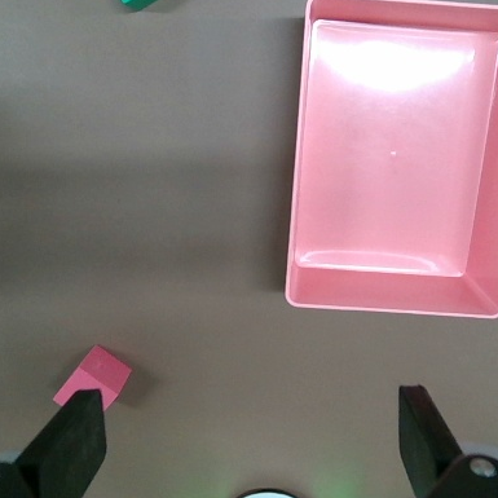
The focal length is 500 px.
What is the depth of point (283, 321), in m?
0.658
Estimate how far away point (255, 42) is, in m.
0.573
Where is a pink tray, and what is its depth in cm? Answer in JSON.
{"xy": [421, 98], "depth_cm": 58.7}
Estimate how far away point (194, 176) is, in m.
0.612
